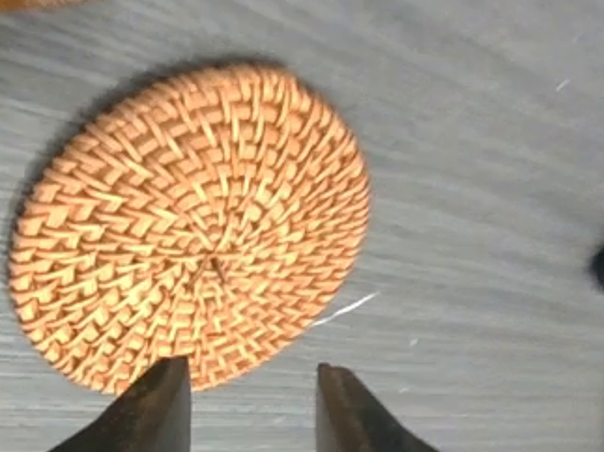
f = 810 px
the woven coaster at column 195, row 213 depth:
198 mm
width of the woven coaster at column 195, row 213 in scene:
95 mm
